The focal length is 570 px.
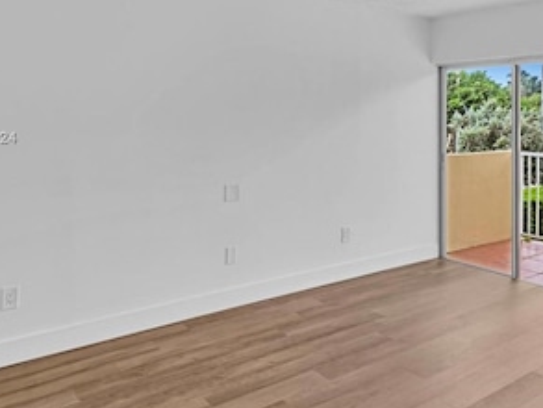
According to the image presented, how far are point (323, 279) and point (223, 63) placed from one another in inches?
77.0

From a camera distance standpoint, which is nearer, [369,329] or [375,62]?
[369,329]

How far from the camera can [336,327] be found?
12.9 feet

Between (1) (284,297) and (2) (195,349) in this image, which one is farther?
(1) (284,297)

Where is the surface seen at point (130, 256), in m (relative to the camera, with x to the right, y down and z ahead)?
(-0.89, 0.33, 4.03)

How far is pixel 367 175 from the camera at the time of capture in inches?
198

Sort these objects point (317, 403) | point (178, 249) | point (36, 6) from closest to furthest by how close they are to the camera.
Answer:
point (317, 403) < point (36, 6) < point (178, 249)

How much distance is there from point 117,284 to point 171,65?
1.50 meters

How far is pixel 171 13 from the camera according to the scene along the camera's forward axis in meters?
3.96

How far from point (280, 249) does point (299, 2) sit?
1985 mm

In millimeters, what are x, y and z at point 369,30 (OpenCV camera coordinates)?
(879, -1549, 4862)

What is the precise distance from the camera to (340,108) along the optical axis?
4799 millimetres

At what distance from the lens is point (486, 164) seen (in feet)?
18.7

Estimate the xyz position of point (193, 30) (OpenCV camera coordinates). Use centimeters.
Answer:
(-53, -124, 406)

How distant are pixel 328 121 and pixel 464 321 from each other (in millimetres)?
1949

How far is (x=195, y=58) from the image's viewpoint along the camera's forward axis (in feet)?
13.4

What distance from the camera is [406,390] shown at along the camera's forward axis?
3.00 m

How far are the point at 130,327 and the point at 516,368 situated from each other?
246 cm

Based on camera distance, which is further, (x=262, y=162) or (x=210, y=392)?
(x=262, y=162)

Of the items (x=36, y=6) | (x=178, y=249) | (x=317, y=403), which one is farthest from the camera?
(x=178, y=249)

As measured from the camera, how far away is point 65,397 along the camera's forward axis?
10.7 ft

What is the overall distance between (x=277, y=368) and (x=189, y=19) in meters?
2.40

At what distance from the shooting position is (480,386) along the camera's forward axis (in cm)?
296
